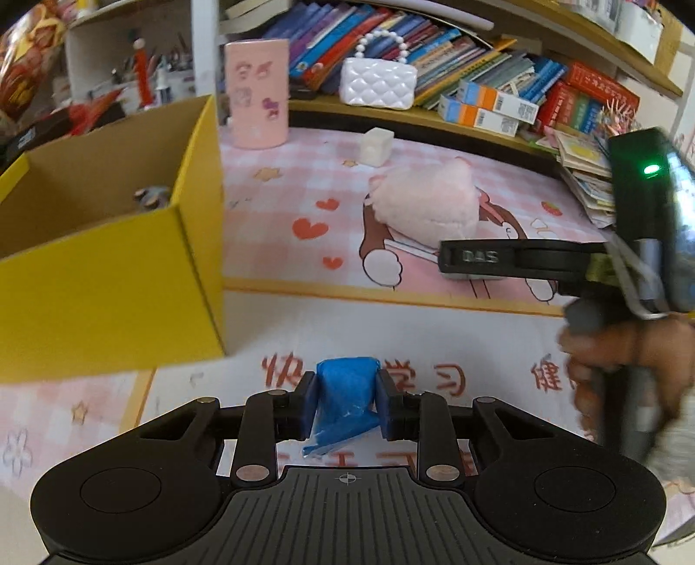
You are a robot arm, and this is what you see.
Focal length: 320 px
[request] Which of point (91, 420) and the upright blue packet located at (343, 401) is at the greater distance from the camera?
[reply] Point (91, 420) sits farther back.
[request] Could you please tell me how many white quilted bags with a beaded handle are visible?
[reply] There is one white quilted bag with a beaded handle.
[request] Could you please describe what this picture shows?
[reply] A black gripper holds a small blue packet over a desk with a pink-checked covering, with an open yellow box on the left, a hand holding another black device on the right, and a shelf of books behind.
